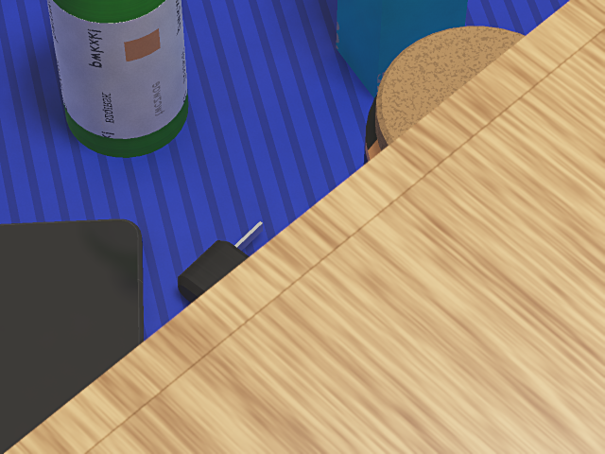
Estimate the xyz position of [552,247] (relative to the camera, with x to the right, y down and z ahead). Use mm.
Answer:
(48, 4, 372)

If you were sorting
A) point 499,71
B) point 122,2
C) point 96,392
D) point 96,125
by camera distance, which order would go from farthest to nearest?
point 96,125 > point 122,2 > point 499,71 > point 96,392

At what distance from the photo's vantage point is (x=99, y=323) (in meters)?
0.837

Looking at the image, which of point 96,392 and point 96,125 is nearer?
point 96,392

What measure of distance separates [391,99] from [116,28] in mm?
144

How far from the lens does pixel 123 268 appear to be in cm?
85.3

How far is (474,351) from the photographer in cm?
35.9

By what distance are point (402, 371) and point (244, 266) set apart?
0.037 meters

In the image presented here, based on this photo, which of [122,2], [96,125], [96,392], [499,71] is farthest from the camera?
[96,125]

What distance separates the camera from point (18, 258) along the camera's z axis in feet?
2.805

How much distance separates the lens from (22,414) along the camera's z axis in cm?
81.2

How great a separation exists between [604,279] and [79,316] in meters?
0.496

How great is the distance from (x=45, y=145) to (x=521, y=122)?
0.537m

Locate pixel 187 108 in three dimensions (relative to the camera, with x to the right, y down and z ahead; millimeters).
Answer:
(-54, -56, 908)

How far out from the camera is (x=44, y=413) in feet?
2.664

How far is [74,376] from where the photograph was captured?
82.2cm

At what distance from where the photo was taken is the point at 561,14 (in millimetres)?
404

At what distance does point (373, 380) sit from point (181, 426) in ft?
0.120

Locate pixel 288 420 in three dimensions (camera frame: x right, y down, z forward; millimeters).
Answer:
(-2, 35, 351)

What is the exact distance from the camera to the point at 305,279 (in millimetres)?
368

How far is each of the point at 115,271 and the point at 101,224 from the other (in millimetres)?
26

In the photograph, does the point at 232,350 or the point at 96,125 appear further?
the point at 96,125
